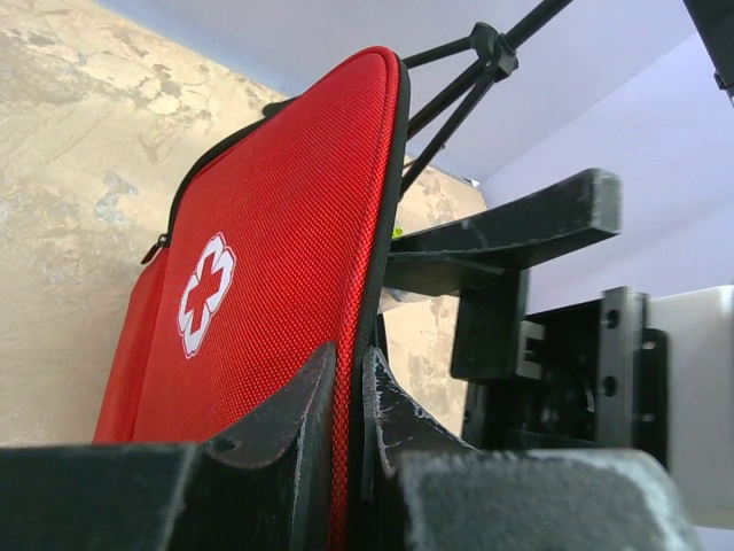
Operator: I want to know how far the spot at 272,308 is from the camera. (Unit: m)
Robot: The spot at 272,308 is at a depth of 0.167 metres.
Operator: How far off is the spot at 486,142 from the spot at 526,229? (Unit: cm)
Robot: From the spot at 526,229 to the spot at 486,142 it is 84.3 centimetres.
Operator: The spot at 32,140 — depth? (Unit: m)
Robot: From the viewpoint of this photo, the spot at 32,140 is 0.386 metres away.
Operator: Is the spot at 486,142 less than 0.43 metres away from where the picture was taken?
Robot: Nope
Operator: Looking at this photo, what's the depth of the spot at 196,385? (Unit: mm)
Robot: From where the picture was taken, the spot at 196,385 is about 187 millimetres away.
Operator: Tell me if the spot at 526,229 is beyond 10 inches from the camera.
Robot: Nope
